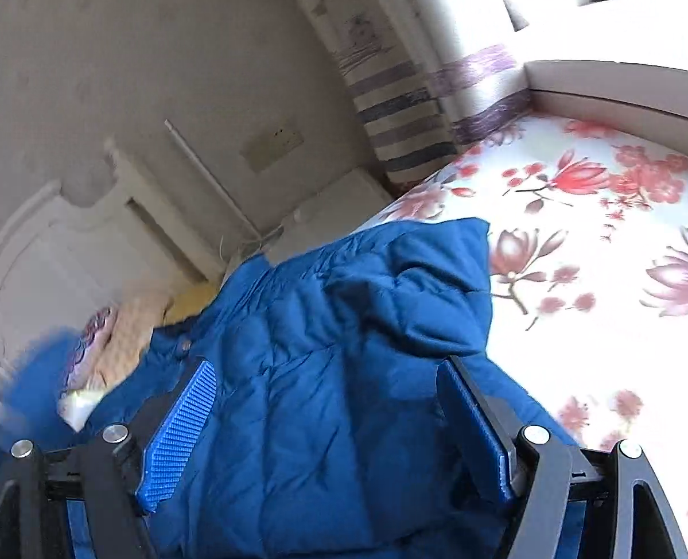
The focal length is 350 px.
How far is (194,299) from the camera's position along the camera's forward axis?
3.349 ft

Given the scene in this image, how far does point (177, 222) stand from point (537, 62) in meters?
1.033

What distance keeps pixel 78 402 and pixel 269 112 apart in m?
0.886

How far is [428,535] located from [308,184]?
3.417 feet

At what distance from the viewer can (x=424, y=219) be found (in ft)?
1.036

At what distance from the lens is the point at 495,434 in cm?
7.3

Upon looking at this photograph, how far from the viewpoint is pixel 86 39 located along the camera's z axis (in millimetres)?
691

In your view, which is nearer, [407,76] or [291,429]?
[291,429]

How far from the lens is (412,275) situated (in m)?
0.192

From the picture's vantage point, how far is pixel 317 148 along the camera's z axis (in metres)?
1.007

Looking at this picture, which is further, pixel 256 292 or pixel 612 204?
pixel 256 292

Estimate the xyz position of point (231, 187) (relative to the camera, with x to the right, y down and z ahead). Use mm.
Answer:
(-345, -283, 1021)

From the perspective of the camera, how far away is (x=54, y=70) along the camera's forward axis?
0.708m

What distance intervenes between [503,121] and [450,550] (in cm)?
38.9

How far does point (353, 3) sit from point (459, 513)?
77.1 centimetres

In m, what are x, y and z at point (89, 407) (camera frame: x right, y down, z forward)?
(-0.424, 0.219, 0.451)

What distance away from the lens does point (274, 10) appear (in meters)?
0.773

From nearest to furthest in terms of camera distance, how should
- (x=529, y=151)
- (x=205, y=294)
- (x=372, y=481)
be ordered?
(x=372, y=481) → (x=529, y=151) → (x=205, y=294)

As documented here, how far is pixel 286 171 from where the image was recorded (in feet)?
3.369

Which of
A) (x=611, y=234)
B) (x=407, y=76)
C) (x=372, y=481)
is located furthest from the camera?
(x=407, y=76)

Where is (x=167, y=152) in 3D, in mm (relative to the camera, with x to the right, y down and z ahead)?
(-539, -388, 931)

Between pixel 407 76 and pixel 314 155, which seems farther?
pixel 314 155
